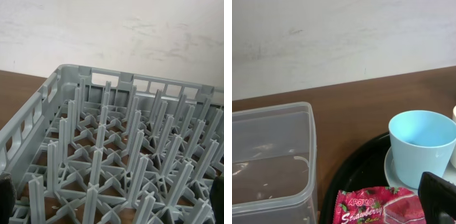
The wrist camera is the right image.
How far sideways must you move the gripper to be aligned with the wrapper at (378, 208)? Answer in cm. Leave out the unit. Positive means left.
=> -6.5
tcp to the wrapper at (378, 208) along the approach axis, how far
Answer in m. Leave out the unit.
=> 0.089
